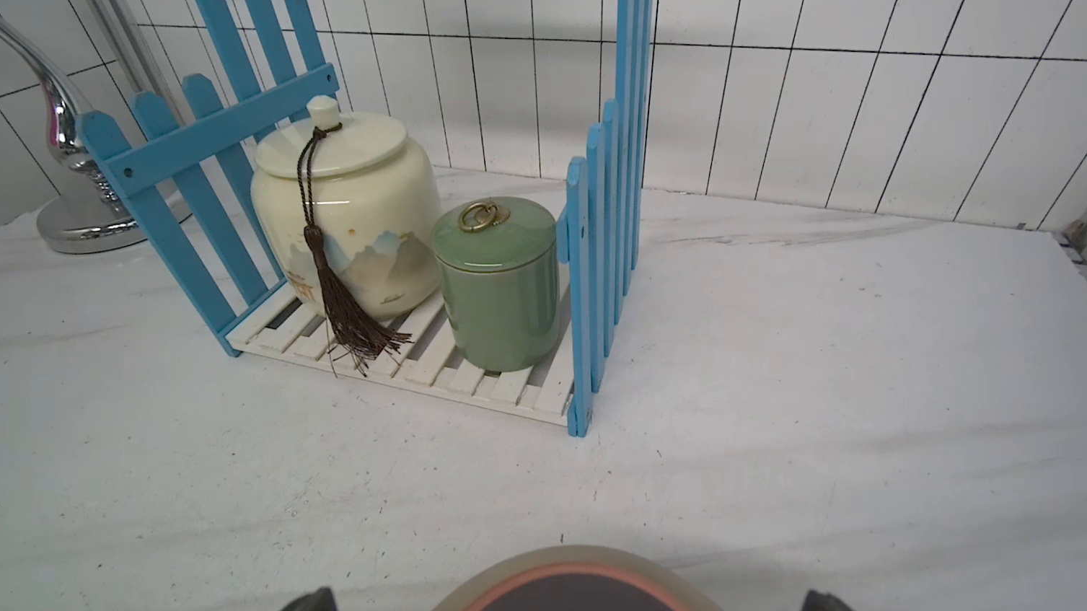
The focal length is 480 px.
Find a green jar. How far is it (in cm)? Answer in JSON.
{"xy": [492, 239], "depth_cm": 28.8}
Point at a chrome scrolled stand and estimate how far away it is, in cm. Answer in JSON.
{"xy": [83, 221], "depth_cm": 51.4}
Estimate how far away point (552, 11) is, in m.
0.54
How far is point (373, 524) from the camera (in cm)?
28.1
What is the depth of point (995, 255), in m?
0.45
